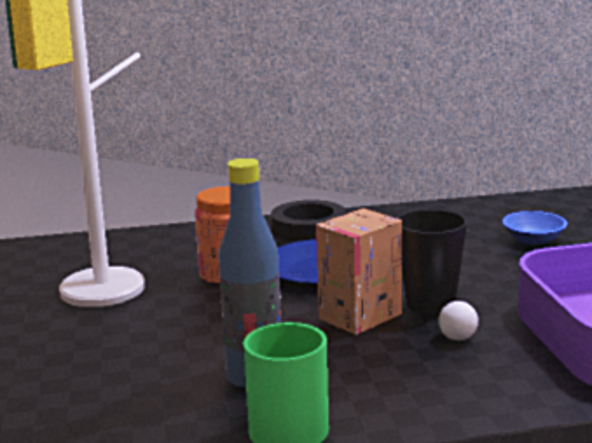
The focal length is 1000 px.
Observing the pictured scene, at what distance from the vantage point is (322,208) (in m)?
1.498

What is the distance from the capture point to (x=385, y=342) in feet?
3.642

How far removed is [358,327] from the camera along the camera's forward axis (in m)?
1.131

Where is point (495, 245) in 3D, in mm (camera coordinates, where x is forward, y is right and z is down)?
(1376, 278, 33)

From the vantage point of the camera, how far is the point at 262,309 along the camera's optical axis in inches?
39.49

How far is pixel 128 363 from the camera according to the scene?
3.580 feet

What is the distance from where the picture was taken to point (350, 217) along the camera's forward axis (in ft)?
3.788

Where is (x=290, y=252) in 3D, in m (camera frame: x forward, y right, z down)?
(1.349, -0.006, 0.041)

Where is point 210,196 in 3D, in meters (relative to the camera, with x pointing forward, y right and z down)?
(1.269, -0.107, -0.032)

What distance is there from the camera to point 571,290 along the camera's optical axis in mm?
1204

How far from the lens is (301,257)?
4.416 ft

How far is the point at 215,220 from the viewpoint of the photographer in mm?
1247
